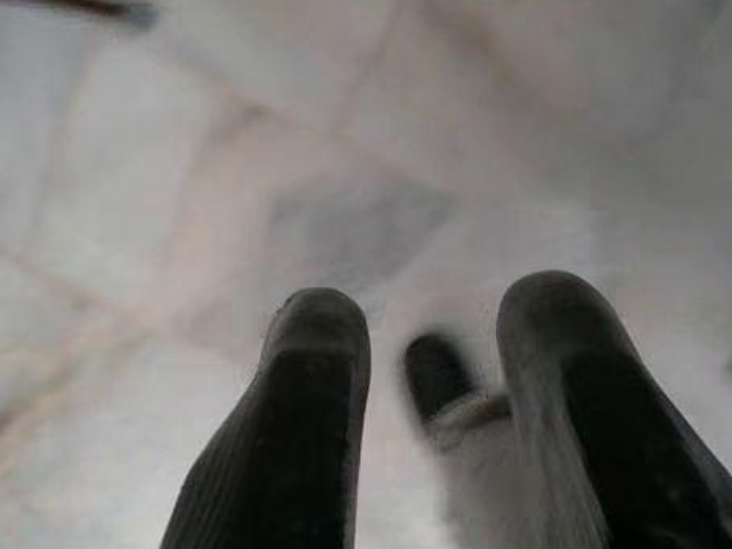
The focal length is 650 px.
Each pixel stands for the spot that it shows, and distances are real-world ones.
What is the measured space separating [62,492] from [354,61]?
538 mm

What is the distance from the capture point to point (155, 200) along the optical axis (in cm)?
67.0

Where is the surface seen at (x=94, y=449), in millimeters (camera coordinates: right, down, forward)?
(-282, 182, 681)

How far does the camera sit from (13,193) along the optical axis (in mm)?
716

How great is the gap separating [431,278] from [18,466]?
479 millimetres

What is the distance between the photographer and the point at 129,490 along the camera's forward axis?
678 mm

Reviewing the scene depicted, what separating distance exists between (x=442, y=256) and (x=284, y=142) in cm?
19.3

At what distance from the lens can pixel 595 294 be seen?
0.097 metres

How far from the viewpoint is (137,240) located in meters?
0.673

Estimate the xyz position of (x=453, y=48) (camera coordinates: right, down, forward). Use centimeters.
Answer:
(8.7, -22.3, 64.0)

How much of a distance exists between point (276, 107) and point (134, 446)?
1.233 feet

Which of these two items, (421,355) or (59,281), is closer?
(421,355)

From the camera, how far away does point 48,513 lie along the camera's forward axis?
690 millimetres

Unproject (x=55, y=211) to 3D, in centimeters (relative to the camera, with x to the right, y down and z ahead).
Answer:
(-32.8, -6.6, 69.6)

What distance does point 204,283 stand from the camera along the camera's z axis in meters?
0.663

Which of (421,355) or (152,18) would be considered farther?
(152,18)

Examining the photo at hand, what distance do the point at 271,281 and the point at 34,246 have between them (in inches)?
10.36

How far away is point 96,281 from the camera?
680mm

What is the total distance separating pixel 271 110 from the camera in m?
0.655

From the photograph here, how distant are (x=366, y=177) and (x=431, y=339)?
0.171 m
